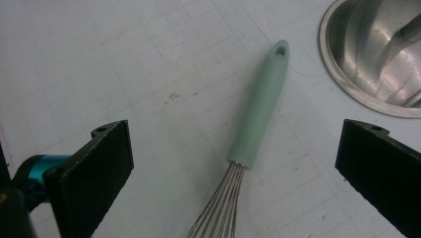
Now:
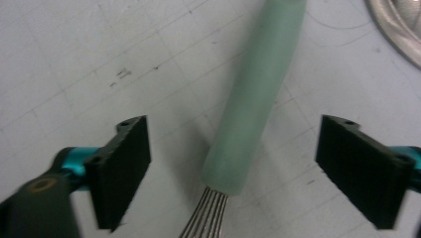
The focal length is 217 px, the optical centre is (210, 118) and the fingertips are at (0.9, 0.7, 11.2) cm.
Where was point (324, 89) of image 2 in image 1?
[301, 111]
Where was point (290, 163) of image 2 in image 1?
[282, 156]
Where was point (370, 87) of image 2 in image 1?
[329, 111]
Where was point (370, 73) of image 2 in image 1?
[328, 103]
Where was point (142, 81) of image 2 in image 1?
[186, 102]
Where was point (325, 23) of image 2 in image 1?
[300, 72]
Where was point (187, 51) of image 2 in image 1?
[216, 84]
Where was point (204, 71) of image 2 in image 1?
[226, 97]
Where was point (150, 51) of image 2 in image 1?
[192, 83]
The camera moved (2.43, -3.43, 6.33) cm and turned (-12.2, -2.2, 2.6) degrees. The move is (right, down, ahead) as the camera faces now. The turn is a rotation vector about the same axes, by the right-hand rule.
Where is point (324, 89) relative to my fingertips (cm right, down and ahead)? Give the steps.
In image 1: (301, 111)
Lens distortion: small
Without the rotation = (301, 111) rotated by (12.2, 2.2, -2.6) degrees = (313, 59)
Shift in y = 59 - 89 = -30 px
Pixels from centre = 59 - 118 = -59 px
Depth = (focal length * move down - pixels from centre * move ahead) / shift = (217 * (-3.43) - (-59) * 6.33) / (-30) = (-744.31 - (-373.47)) / (-30) = -370.84 / (-30) = 12.4 cm
Right of the camera = (x - centre x) * depth / focal length = (324 - 210) * 12.4 / 217 = 6.5 cm
Down from the camera = (y - centre y) * depth / focal length = (89 - 118) * 12.4 / 217 = -1.7 cm
Offset = (right, down, depth) - fingertips = (6.5, -1.7, 12.4) - (0.9, 0.7, 11.2) = (5.6, -2.4, 1.2) cm
Between the fingers? no
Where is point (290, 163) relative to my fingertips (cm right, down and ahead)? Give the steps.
In image 1: (282, 156)
Lens distortion: small
Without the rotation = (282, 156) rotated by (12.2, 2.2, -2.6) degrees = (291, 106)
Shift in y = 106 - 163 = -57 px
Pixels from centre = 106 - 118 = -12 px
Depth = (focal length * move down - pixels from centre * move ahead) / shift = (217 * (-3.43) - (-12) * 6.33) / (-57) = (-744.31 - (-75.96)) / (-57) = -668.35 / (-57) = 11.7 cm
Right of the camera = (x - centre x) * depth / focal length = (290 - 210) * 11.7 / 217 = 4.3 cm
Down from the camera = (y - centre y) * depth / focal length = (163 - 118) * 11.7 / 217 = 2.4 cm
Offset = (right, down, depth) - fingertips = (4.3, 2.4, 11.7) - (0.9, 0.7, 11.2) = (3.4, 1.7, 0.5) cm
Between the fingers? maybe
